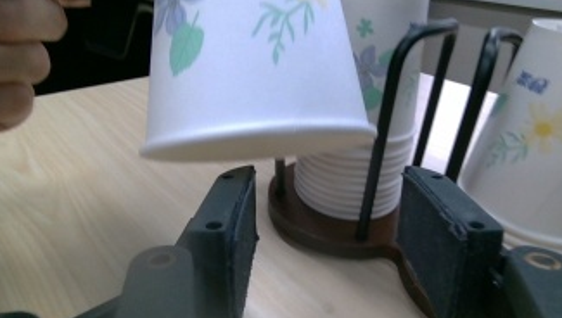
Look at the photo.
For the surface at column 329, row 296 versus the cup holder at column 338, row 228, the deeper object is the cup holder at column 338, row 228.
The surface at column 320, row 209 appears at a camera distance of 23.4 centimetres.
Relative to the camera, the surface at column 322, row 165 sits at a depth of 22.2 centimetres.
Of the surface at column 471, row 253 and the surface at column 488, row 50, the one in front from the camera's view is the surface at column 471, row 253.
